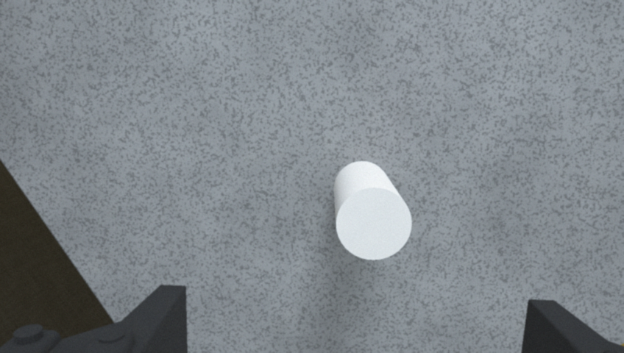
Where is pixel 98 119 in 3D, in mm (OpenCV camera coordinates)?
(-138, -37, 293)

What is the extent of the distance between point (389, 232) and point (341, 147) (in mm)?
88

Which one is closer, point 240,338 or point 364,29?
point 364,29

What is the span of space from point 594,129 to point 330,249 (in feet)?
0.60

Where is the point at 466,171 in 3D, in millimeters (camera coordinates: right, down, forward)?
(100, -3, 292)

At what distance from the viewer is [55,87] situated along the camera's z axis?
0.952ft

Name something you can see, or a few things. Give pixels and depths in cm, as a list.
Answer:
- cylinder (369, 212): 21.8 cm

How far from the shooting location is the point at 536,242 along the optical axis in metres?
0.30

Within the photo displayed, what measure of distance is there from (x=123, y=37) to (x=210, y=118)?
0.241ft

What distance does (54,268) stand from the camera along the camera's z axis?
2.392ft

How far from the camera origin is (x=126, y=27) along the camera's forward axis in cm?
28.2

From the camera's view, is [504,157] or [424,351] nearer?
[504,157]

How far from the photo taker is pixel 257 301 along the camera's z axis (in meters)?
0.31

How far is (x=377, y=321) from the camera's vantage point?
31.4cm

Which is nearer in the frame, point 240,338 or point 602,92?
point 602,92

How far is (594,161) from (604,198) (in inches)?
1.03

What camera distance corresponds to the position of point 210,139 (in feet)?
0.96

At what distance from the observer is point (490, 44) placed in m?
0.28
